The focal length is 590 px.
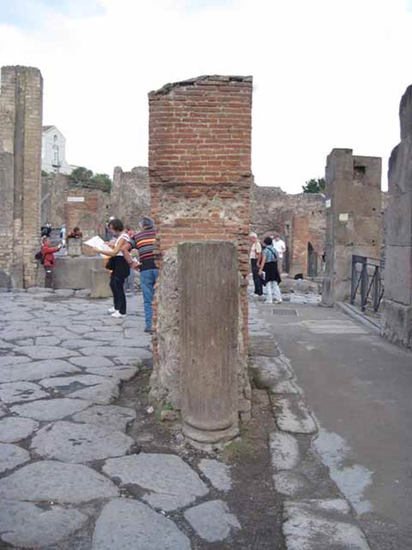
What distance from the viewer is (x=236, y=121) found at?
4957 millimetres

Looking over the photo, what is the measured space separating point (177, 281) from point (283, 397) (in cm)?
146

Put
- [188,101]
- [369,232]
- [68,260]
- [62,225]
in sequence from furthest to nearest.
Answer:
[62,225] > [68,260] > [369,232] > [188,101]

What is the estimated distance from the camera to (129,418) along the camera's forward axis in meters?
4.73

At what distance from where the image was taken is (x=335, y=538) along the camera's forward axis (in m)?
2.98

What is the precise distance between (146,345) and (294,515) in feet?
14.6

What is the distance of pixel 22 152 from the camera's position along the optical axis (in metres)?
14.9

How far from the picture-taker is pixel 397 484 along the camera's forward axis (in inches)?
140

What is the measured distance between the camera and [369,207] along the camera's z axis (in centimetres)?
1195

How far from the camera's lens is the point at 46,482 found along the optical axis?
348 centimetres

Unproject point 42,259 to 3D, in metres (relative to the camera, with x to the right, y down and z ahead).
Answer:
(-3.94, -0.38, 14.25)

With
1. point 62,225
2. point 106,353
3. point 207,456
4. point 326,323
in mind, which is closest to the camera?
point 207,456

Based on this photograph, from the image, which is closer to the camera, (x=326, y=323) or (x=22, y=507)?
(x=22, y=507)

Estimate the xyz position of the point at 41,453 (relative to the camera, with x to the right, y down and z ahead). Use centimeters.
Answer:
(-109, 118, 394)

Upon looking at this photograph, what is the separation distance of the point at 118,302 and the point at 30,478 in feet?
20.4

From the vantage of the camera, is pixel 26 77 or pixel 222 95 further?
pixel 26 77

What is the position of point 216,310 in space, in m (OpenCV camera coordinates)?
(0.08, 0.24, 4.12)

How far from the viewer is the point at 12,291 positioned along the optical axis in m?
14.1

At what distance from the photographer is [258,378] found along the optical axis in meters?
5.79

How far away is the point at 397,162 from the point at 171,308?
454cm

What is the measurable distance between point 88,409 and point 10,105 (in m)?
11.7

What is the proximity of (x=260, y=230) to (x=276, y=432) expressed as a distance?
93.8ft
